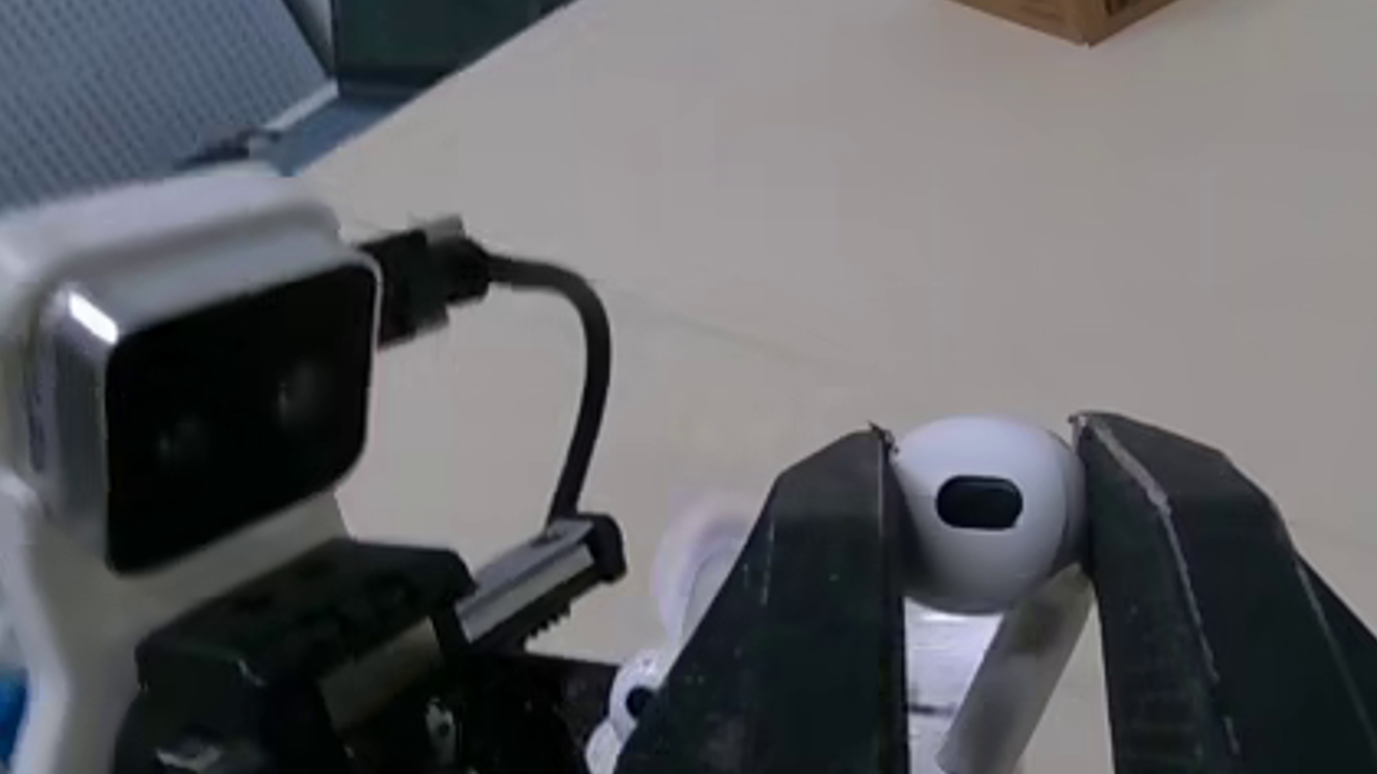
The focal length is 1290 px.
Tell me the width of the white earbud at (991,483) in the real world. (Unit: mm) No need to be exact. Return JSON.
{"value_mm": 12}
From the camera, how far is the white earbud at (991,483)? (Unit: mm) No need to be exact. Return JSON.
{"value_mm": 94}
